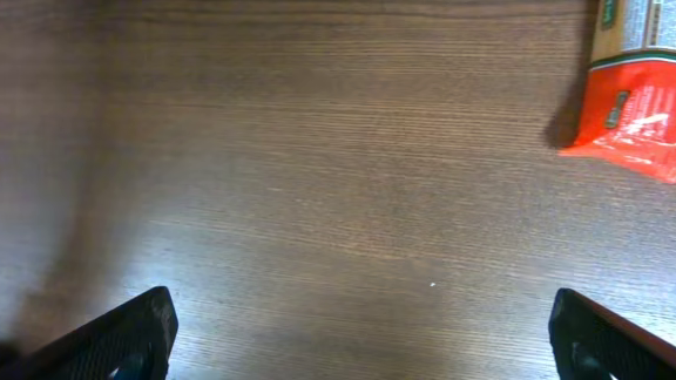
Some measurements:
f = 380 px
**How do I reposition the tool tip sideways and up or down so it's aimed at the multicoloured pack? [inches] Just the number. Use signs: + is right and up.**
[6.6, 0.1]

